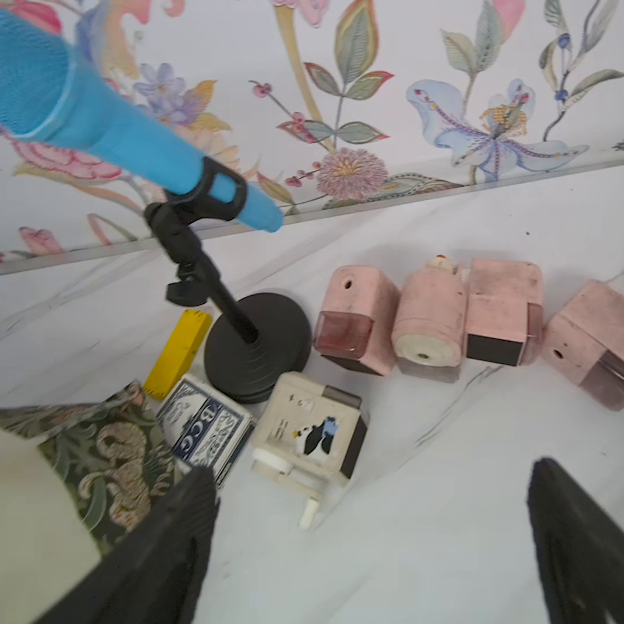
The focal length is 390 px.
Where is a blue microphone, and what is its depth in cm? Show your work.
Pixel: (50, 100)
Endpoints: (45, 144), (94, 71)
Apparent span = sqrt((94 - 45)^2 + (144 - 71)^2) = 88 px
Real span ≈ 3.8 cm
Depth = focal length * real span / apparent span = 390 * 3.8 / 88 = 16.8 cm
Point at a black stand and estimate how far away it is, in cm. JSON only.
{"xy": [258, 351], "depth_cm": 37.9}
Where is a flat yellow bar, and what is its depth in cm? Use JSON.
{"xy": [177, 351], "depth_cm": 40.3}
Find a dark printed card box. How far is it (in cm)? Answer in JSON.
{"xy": [208, 429], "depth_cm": 34.7}
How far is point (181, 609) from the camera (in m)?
0.082
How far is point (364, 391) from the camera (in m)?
0.358
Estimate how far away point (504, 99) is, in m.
0.412
